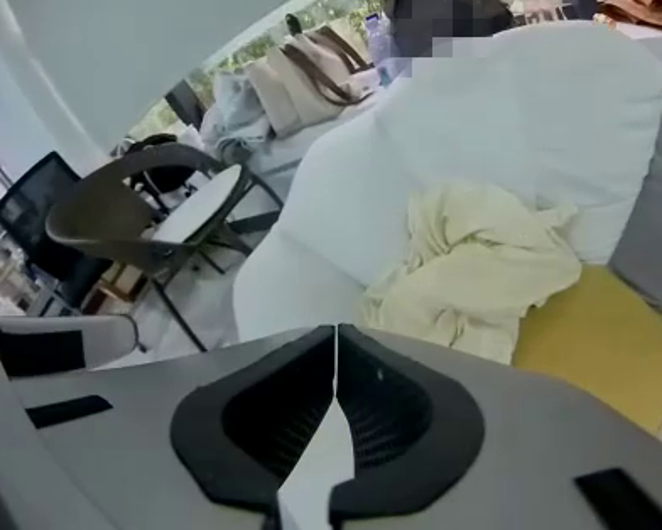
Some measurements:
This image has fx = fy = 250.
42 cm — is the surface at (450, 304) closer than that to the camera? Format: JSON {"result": true}
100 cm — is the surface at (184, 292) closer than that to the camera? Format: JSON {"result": false}
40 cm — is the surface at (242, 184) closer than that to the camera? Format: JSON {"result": false}
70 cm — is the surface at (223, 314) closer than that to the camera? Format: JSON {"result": false}
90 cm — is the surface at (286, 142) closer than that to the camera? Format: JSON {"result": true}
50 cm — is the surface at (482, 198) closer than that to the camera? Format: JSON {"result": true}
